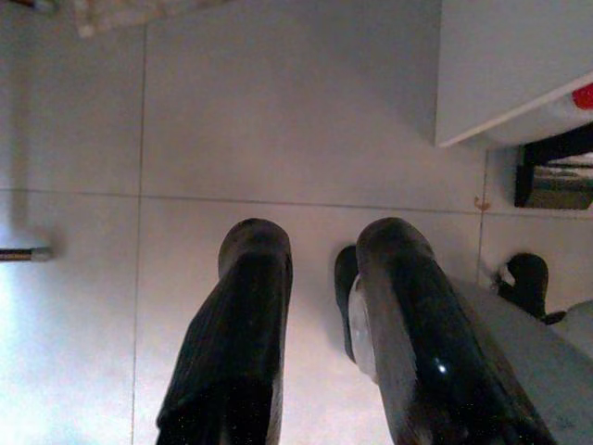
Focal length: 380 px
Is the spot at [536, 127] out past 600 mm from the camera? No.
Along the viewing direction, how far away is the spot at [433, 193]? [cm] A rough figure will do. 61 cm.
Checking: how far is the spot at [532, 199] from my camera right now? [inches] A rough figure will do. 23 in.
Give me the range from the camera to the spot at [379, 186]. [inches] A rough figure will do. 24 in.
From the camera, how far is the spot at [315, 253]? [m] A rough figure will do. 0.62 m.
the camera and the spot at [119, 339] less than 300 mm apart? No.
